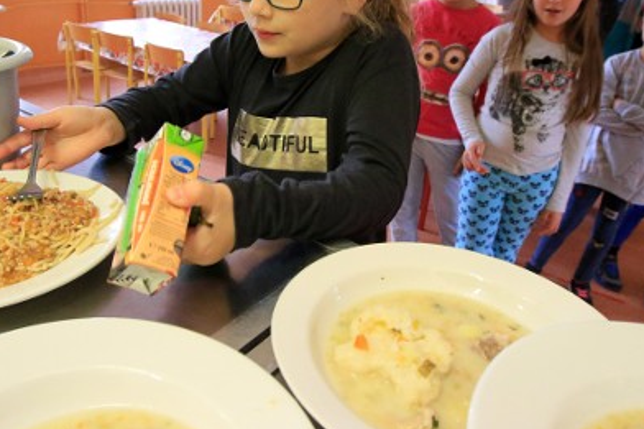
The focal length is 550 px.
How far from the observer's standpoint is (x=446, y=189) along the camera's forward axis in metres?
2.26

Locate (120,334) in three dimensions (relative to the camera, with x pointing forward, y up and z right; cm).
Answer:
(59, -13, -22)

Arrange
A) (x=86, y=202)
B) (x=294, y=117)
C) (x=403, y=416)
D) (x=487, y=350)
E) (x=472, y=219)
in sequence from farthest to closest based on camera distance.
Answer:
1. (x=472, y=219)
2. (x=294, y=117)
3. (x=86, y=202)
4. (x=487, y=350)
5. (x=403, y=416)

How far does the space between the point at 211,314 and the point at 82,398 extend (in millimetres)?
194

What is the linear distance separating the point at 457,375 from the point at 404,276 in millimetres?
188

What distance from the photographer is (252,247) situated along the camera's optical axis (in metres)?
0.87

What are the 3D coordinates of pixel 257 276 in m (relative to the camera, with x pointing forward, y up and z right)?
(0.80, -0.09, -0.10)

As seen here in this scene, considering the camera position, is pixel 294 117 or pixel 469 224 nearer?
pixel 294 117

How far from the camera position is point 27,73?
470cm

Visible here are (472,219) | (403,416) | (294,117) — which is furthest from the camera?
(472,219)

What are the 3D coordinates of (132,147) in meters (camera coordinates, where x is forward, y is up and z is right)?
(1.16, 0.15, -0.41)

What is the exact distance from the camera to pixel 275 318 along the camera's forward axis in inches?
25.3

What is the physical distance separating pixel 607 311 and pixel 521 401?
224 centimetres

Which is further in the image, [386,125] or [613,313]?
[613,313]

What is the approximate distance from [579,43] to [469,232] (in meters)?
0.73

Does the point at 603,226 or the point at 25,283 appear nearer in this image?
the point at 25,283

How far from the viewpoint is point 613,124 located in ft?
7.06

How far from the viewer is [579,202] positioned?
2386 mm

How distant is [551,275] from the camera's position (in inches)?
104

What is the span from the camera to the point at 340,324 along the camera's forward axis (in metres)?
0.72

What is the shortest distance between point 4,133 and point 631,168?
2.19 meters

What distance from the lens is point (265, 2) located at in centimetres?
91

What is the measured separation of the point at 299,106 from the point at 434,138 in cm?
119
